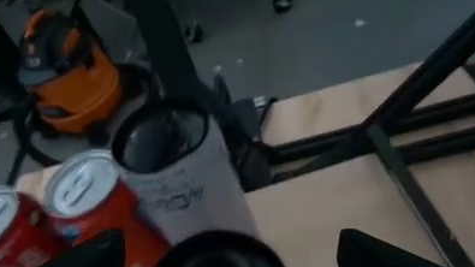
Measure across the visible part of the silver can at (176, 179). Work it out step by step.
Real span ≈ 5.0 cm
Endpoints: (138, 195), (228, 159)
Span in the image = √((228 − 138)² + (195 − 159)²) = 97 px
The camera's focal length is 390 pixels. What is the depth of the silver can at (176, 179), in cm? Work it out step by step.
Depth = focal length × real span / span in the image = 390 × 5.0 / 97 = 20.1 cm
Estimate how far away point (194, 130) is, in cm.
19.1
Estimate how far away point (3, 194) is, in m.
0.264
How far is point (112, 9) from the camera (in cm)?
265.2
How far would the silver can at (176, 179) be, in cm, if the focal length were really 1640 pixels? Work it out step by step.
Depth = focal length × real span / span in the image = 1640 × 5.0 / 97 = 84.5 cm
